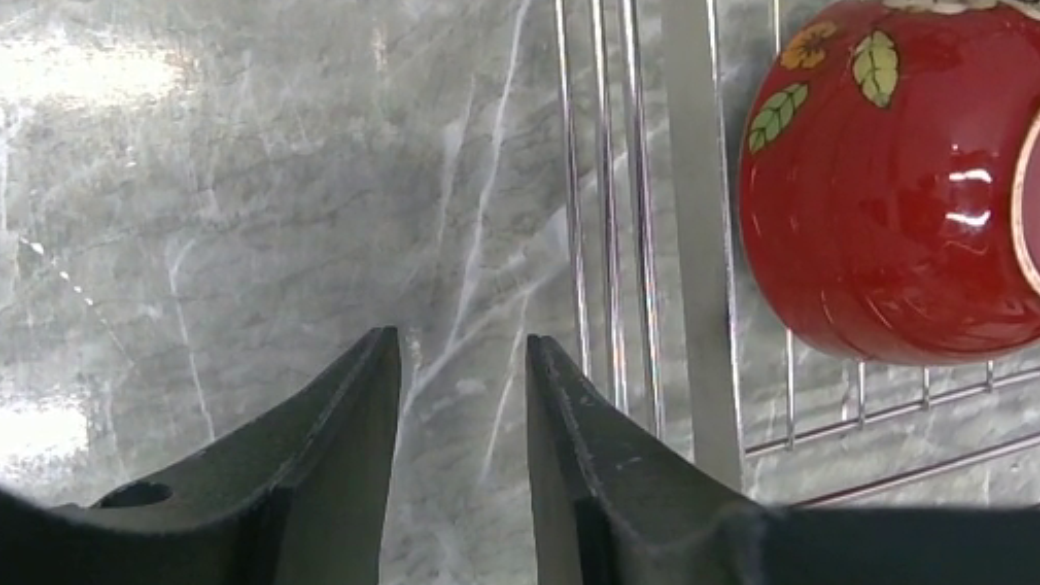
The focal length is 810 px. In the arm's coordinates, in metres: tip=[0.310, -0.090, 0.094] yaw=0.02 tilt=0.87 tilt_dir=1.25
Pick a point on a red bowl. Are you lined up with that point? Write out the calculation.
Red bowl: at (946, 171)
Going straight down, the gripper lands at: (364, 296)
Gap right in the picture ≈ 0.122 m
Gap up in the picture ≈ 0.036 m
Picture right, in the arm's axes = (cos(yaw), sin(yaw)) = (cos(0.02), sin(0.02)) = (1.000, 0.020)
Picture up, in the arm's axes = (-sin(yaw), cos(yaw)) = (-0.020, 1.000)
Move = gap right × picture right + gap up × picture up = 0.122 × (1.000, 0.020) + 0.036 × (-0.020, 1.000) = (0.121, 0.038) m
Target = tip + move = (0.310, -0.090) + (0.121, 0.038) = (0.431, -0.052) m
Length of the move = √(0.121² + 0.038²) = 0.127 m
Lined up (within 0.02 m)? 0.127 ≥ 0.02, so no
